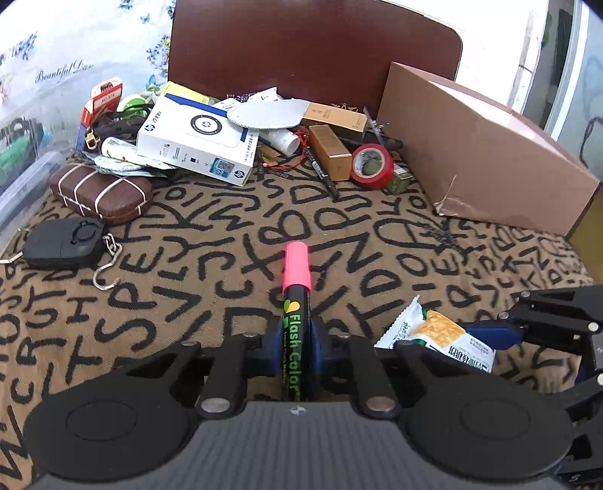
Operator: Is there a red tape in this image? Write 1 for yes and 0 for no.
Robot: 1
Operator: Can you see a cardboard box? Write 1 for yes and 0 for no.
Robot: 1
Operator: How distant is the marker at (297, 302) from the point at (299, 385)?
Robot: Looks like 47 mm.
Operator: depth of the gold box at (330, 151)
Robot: About 273 mm.
